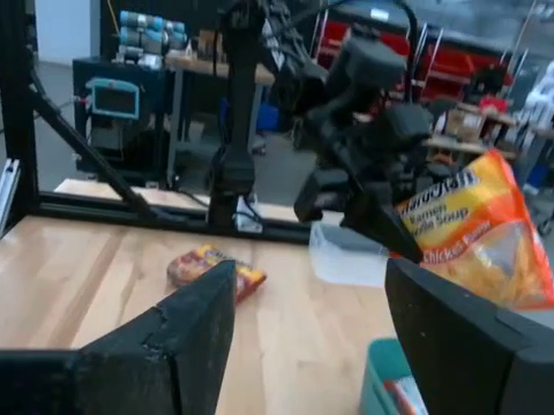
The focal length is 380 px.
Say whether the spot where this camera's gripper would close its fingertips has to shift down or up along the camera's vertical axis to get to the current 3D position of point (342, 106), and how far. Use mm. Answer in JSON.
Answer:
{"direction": "up", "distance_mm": 124}

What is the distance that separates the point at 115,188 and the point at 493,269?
1.977ft

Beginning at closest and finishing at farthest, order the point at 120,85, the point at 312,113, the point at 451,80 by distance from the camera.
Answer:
the point at 312,113 → the point at 120,85 → the point at 451,80

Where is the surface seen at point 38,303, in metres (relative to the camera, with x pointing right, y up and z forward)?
(-0.315, -0.127, 0.487)

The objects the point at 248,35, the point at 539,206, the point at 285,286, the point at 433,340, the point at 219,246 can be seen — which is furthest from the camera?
the point at 539,206

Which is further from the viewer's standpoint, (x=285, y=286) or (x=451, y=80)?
(x=451, y=80)

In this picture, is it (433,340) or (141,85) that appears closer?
(433,340)

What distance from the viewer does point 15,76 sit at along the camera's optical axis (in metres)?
0.570

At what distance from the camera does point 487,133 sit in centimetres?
349.5

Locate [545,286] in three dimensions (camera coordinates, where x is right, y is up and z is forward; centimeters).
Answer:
(18.2, -5.4, 25.2)

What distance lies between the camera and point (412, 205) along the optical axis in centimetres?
32.9

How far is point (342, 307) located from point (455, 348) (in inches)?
21.93

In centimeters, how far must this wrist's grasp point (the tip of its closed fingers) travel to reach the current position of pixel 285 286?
53.4

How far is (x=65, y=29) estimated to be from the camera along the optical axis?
162.90 inches

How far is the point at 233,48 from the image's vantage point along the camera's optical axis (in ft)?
1.929

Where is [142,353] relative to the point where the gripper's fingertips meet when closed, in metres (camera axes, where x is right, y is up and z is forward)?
(-0.030, -0.003, -0.054)

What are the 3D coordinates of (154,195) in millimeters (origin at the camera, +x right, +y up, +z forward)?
(-271, 27, 823)

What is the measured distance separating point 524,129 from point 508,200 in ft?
11.531

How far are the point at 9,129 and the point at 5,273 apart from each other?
0.242m

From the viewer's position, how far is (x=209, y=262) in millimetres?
595

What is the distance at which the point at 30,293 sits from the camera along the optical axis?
501 millimetres

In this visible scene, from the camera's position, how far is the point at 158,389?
5.3cm

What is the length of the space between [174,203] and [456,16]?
16.320 ft

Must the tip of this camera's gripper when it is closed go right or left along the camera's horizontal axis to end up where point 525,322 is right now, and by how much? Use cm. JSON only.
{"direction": "right", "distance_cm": 3.5}

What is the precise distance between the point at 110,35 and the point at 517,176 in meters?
4.142

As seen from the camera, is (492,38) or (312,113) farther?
(492,38)

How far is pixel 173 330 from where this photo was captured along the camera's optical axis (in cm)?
6.4
